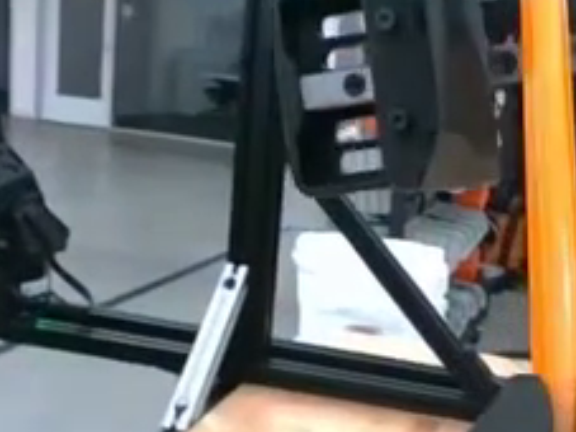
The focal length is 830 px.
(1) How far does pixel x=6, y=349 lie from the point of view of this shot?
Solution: I'd estimate 121.3in.
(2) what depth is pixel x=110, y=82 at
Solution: That's 205.2in.
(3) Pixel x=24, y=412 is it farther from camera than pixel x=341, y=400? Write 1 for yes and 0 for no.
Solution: 1
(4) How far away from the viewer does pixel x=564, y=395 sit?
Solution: Its depth is about 3.8in.
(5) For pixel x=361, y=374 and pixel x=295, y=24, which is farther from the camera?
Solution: It's pixel x=361, y=374.
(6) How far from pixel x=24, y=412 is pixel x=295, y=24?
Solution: Just about 100.2in.
